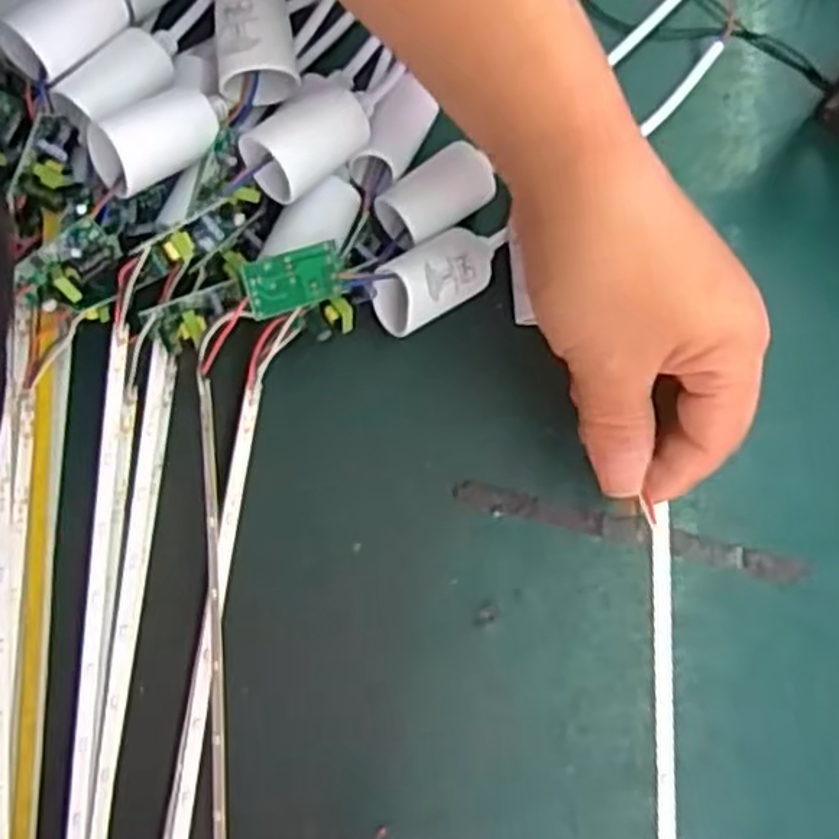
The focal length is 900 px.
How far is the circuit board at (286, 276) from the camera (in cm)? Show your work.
Opposite edges: (243, 293), (341, 270)
True span ≈ 3.7 cm
Apparent span = √((341 − 243)² + (293 − 270)²) = 101 px
Depth = focal length × true span / apparent span = 900 × 3.7 / 101 = 33.0 cm
